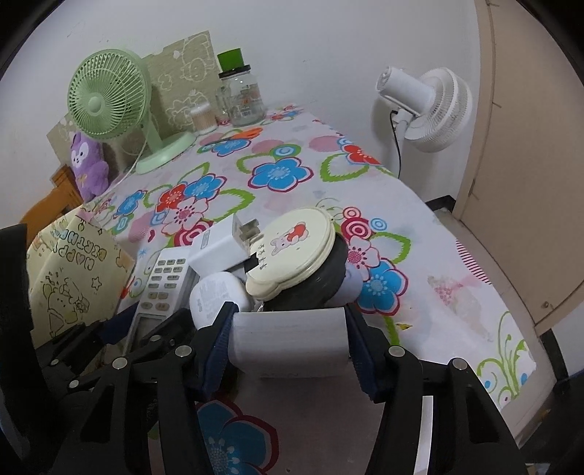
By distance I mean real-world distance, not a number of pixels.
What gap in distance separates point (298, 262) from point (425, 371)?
0.092 metres

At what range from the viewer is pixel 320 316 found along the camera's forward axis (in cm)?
10.1

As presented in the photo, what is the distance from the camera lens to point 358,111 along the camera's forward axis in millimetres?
607

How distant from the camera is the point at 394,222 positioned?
187mm

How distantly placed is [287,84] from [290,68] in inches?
1.99

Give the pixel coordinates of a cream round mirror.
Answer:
[292,249]

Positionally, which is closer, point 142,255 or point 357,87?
point 142,255

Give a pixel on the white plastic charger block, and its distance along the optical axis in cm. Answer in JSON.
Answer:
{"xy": [289, 339], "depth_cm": 9.5}

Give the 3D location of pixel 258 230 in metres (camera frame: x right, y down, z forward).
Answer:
(-0.025, -0.016, 0.181)

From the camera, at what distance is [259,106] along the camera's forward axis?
1.389 ft

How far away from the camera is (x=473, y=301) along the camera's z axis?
0.406 feet

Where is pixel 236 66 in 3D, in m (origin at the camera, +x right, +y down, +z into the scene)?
(-0.110, -0.380, 0.341)

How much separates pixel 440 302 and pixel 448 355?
40 millimetres

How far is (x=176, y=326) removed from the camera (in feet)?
0.434

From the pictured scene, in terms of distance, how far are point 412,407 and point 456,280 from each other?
132 mm

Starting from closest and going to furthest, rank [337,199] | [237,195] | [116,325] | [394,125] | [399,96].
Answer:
[116,325] → [337,199] → [237,195] → [399,96] → [394,125]

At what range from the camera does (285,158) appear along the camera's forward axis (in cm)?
29.6

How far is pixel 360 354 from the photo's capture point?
82 mm

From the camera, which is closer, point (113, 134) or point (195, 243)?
point (195, 243)
